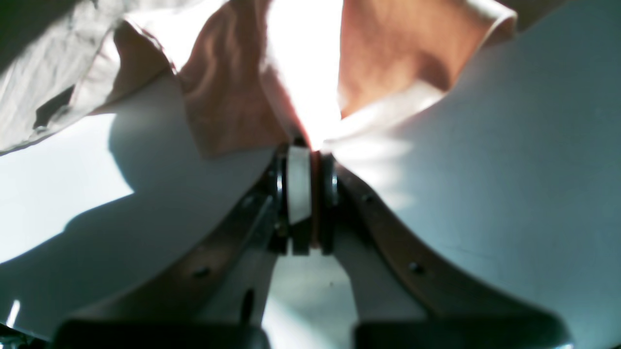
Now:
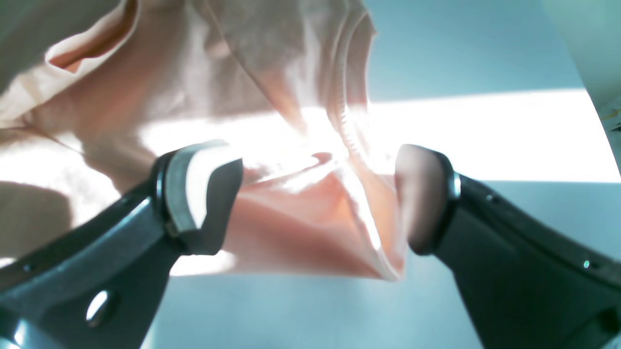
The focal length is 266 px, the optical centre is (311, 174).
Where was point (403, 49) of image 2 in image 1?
out of view
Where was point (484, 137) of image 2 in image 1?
out of view
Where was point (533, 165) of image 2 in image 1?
out of view
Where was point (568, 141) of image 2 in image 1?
out of view
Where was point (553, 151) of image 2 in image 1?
out of view
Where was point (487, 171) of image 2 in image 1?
out of view
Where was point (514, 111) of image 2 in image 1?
out of view
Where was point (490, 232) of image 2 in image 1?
on the gripper
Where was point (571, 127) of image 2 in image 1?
out of view
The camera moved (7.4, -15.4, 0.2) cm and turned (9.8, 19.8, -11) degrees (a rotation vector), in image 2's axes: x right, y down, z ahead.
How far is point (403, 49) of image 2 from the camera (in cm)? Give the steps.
Match in image 1: out of view, so can't triangulate
Depth by eye ≈ 23.1 cm
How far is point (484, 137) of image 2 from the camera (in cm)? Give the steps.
Match in image 1: out of view, so can't triangulate
Depth by eye ≈ 21.4 cm
